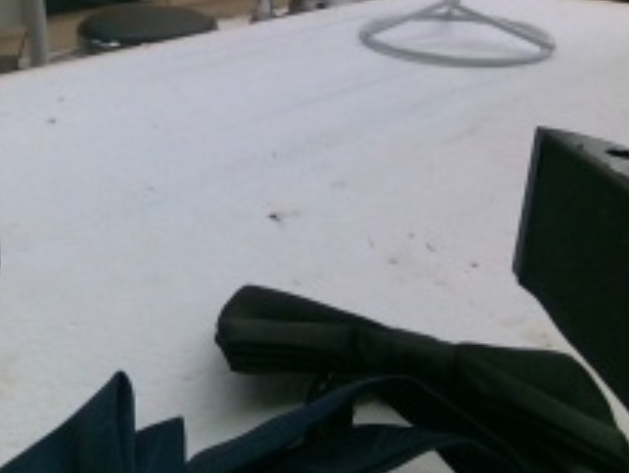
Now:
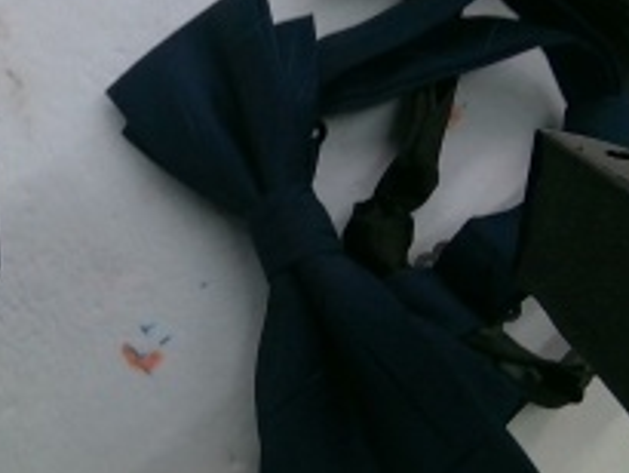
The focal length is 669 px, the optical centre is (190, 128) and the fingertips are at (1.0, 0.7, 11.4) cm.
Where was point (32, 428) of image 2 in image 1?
out of view
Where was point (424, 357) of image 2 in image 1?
out of view
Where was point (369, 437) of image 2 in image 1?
out of view
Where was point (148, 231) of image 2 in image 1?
out of view
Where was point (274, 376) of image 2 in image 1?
out of view
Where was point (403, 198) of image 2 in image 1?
out of view
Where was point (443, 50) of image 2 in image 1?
[332, 461]
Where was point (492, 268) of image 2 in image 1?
out of view
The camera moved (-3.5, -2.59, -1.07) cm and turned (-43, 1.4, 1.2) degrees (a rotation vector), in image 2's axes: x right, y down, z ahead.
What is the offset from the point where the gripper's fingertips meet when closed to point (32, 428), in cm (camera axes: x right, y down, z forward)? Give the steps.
Match in image 1: out of view, so can't triangulate
Estimated depth ≈ 14.5 cm
Right of the camera = (x - centre x) · depth / focal length = (32 - 190) · 14.5 / 669 = -3.4 cm
Down from the camera = (y - centre y) · depth / focal length = (428 - 128) · 14.5 / 669 = 6.5 cm
Offset = (right, down, depth) - fingertips = (-3.4, 6.5, 14.5) - (1.0, 0.7, 11.4) = (-4.4, 5.8, 3.1) cm
Between the fingers? no
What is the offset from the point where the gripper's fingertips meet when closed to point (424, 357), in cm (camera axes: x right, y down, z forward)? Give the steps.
Match in image 1: out of view, so can't triangulate
Estimated depth ≈ 10.4 cm
Right of the camera = (x - centre x) · depth / focal length = (424 - 190) · 10.4 / 669 = 3.6 cm
Down from the camera = (y - centre y) · depth / focal length = (357 - 128) · 10.4 / 669 = 3.6 cm
Offset = (right, down, depth) - fingertips = (3.6, 3.6, 10.4) - (1.0, 0.7, 11.4) = (2.6, 2.9, -1.0) cm
Between the fingers? no
